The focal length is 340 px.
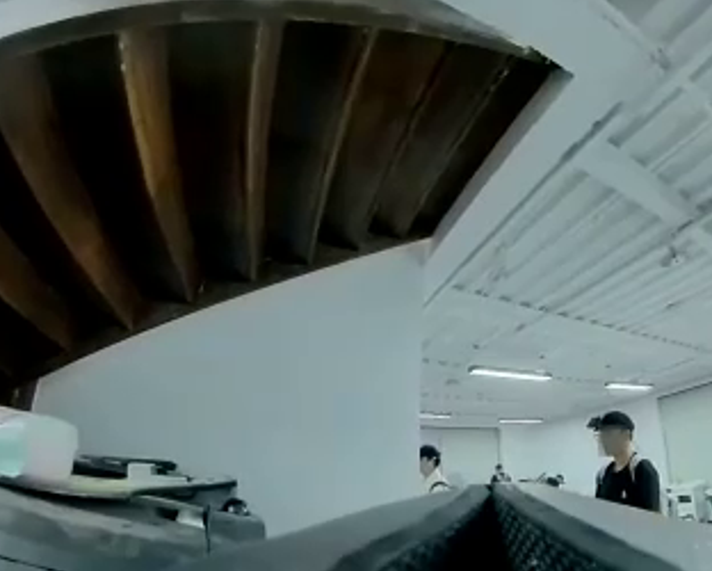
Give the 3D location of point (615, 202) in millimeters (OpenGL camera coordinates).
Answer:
(1534, 564, -1689)

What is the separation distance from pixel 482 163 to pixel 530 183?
0.286 metres

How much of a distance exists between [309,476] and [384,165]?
1.400m

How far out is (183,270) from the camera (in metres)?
1.399

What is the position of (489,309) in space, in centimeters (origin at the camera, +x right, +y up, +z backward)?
(120.1, -21.3, -298.3)

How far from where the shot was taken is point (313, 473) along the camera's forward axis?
153.3 centimetres

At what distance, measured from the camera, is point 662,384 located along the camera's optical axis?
3909mm

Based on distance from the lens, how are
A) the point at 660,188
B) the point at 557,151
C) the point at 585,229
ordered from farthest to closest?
the point at 585,229 > the point at 660,188 > the point at 557,151

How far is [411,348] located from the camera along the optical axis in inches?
75.60

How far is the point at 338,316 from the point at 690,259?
264.2cm

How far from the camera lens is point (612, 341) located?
3230 millimetres

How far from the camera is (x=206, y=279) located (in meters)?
1.669

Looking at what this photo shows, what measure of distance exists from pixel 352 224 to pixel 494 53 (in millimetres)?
996

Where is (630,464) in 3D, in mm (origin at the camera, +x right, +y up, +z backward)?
(1344, -940, -1233)

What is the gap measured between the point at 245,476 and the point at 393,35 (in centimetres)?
173.4

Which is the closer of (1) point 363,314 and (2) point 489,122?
(2) point 489,122

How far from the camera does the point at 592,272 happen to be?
2.352 m

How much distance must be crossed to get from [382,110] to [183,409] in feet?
4.673

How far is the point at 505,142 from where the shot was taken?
4.640 feet

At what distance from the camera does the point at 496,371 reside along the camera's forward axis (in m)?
3.900

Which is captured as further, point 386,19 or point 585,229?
point 585,229

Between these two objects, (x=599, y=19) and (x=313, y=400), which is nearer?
(x=599, y=19)

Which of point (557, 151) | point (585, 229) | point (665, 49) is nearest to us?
point (665, 49)
